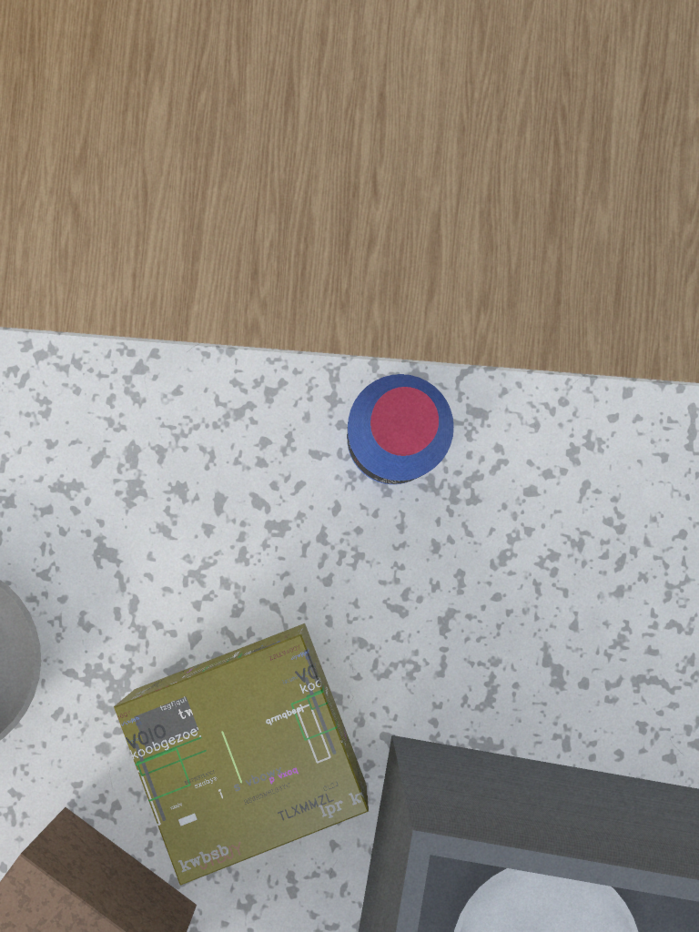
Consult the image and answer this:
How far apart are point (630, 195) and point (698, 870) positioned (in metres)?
0.966

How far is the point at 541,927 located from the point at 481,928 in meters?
0.032

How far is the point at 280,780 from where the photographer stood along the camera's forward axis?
0.509m

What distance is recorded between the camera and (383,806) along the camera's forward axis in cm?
53.6

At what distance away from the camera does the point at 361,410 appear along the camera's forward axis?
1.591 ft

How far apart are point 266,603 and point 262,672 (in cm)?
6.0

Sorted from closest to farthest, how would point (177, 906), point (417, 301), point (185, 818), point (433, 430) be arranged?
point (433, 430), point (185, 818), point (177, 906), point (417, 301)

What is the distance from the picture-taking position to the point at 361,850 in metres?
0.559

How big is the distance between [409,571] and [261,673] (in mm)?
104

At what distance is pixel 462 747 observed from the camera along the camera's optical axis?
1.844ft

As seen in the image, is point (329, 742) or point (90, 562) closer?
point (329, 742)

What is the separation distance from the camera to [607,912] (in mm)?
544

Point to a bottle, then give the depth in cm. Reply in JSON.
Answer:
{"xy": [399, 429], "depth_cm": 46.0}

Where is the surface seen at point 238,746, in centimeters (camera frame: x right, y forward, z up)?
(-5.4, 50.9, -13.8)

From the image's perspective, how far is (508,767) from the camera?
53.2 cm

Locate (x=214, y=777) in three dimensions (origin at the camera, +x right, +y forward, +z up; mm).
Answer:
(-66, 509, -152)

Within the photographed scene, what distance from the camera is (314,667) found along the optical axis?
0.514m

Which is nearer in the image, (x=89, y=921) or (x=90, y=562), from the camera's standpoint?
(x=89, y=921)
